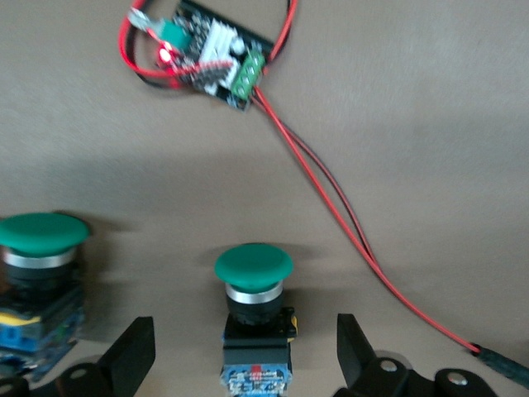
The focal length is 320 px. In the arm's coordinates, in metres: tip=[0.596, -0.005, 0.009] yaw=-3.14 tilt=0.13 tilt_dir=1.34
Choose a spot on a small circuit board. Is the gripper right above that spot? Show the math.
Small circuit board: pixel (207, 55)
Where the gripper would land: (247, 323)
Gap right in the picture ≈ -0.015 m
Gap up in the picture ≈ 0.131 m
Picture right, in the arm's axes = (cos(yaw), sin(yaw)) = (cos(-3.14), sin(-3.14)) = (-1.000, -0.002)
Picture up, in the arm's axes = (-sin(yaw), cos(yaw)) = (0.002, -1.000)
Move = gap right × picture right + gap up × picture up = -0.015 × (-1.000, -0.002) + 0.131 × (0.002, -1.000) = (0.015, -0.131) m
Goal = tip + move = (0.596, -0.005) + (0.015, -0.131) = (0.611, -0.136) m
Length of the move = √(0.015² + (-0.131)²) = 0.132 m
Lined up (within 0.02 m)? 0.132 ≥ 0.02, so no
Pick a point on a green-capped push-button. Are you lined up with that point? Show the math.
Green-capped push-button: pixel (254, 318)
Where the gripper would land: (247, 323)
Gap right in the picture ≈ 0.004 m
Gap up in the picture ≈ 0.007 m
Picture right, in the arm's axes = (cos(yaw), sin(yaw)) = (cos(-3.14), sin(-3.14)) = (-1.000, -0.002)
Picture up, in the arm's axes = (-sin(yaw), cos(yaw)) = (0.002, -1.000)
Move = gap right × picture right + gap up × picture up = 0.004 × (-1.000, -0.002) + 0.007 × (0.002, -1.000) = (-0.004, -0.007) m
Goal = tip + move = (0.596, -0.005) + (-0.004, -0.007) = (0.592, -0.012) m
Length of the move = √((-0.004)² + (-0.007)²) = 0.008 m
Lined up (within 0.02 m)? 0.008 < 0.02, so yes
